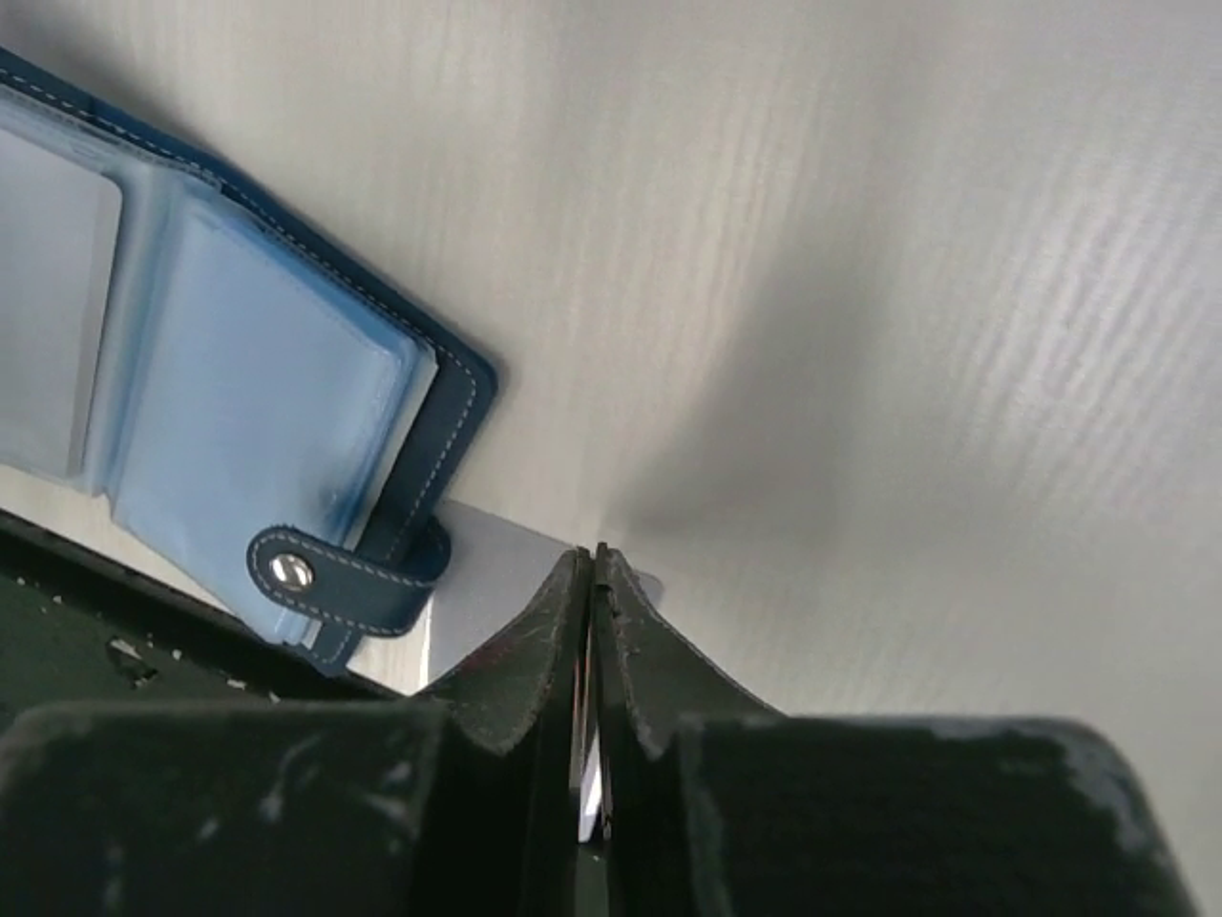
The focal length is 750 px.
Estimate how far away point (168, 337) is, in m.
0.162
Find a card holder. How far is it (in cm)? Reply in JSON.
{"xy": [210, 371], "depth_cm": 16.3}
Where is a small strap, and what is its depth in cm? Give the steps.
Position in the image: (308, 574)
Opposite edges: (257, 583), (437, 577)
Apparent size = √((437 − 257)² + (583 − 577)²) = 180 px
Actual size ≈ 3.9 cm
Distance from the camera = focal length × actual size ÷ apparent size = 750 × 3.9 ÷ 180 = 16.2 cm
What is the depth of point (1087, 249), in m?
0.110
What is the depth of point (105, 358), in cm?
16.6
